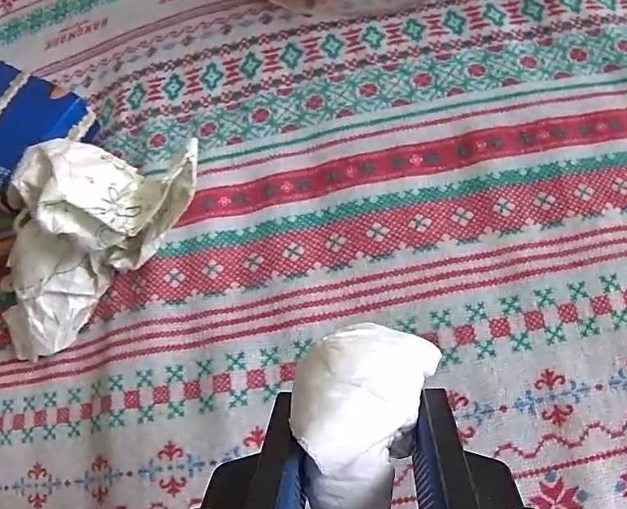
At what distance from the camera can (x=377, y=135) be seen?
0.220 metres

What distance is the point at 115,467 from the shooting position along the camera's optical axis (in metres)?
0.187

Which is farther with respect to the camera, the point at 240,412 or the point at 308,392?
the point at 240,412

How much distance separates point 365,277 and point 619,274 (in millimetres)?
86

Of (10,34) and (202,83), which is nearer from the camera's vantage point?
(202,83)

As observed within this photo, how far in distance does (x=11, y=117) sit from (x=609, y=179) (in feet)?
0.860

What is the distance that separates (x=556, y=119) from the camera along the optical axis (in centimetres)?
20.7

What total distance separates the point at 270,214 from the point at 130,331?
68mm

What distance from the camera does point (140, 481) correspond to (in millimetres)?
182

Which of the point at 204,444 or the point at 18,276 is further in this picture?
the point at 18,276

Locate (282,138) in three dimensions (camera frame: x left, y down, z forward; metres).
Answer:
(0.013, -0.046, 0.230)

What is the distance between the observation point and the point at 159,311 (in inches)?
8.15

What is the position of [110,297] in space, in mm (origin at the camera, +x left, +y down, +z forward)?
(79, 17, 218)

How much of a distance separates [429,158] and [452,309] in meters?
0.060

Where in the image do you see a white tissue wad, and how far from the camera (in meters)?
[361, 415], 0.100 meters

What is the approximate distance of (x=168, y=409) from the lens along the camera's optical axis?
0.191m

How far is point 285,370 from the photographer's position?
18.9 centimetres

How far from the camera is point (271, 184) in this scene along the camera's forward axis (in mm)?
221
